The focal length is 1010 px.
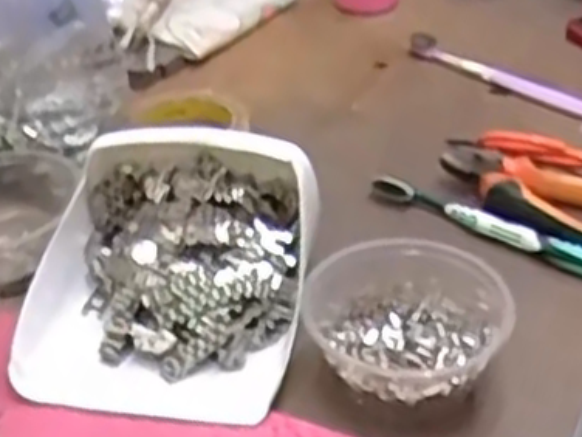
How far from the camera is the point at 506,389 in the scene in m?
0.538

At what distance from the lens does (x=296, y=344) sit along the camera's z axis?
1.777ft

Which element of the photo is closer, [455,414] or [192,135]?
[455,414]

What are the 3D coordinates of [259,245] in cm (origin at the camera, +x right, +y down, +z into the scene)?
(-1.9, 1.6, 58.7)

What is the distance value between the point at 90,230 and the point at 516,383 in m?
0.268

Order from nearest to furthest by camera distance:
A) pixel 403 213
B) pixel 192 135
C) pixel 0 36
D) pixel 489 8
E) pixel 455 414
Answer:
pixel 455 414
pixel 192 135
pixel 403 213
pixel 0 36
pixel 489 8

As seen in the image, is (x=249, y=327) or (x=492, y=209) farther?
(x=492, y=209)

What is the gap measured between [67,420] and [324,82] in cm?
39.0

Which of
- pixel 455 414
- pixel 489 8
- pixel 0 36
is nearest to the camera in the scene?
pixel 455 414

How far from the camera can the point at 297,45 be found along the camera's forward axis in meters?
0.875

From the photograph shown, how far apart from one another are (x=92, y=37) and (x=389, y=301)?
0.981ft

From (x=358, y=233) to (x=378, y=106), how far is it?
0.151 metres

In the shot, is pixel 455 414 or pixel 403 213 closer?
pixel 455 414

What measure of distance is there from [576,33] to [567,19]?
0.122ft

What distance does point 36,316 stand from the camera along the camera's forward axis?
57.4 centimetres

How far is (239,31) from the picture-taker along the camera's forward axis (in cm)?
90.9

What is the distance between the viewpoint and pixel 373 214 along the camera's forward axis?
694 mm

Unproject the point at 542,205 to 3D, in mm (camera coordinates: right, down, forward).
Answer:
(159, -9, 651)

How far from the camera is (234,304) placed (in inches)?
22.16

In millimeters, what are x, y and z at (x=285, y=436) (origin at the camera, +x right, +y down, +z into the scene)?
(-3, 108, 512)

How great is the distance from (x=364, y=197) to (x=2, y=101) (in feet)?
0.875

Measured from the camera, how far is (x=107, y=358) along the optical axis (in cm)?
55.7

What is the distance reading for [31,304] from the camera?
22.71 inches
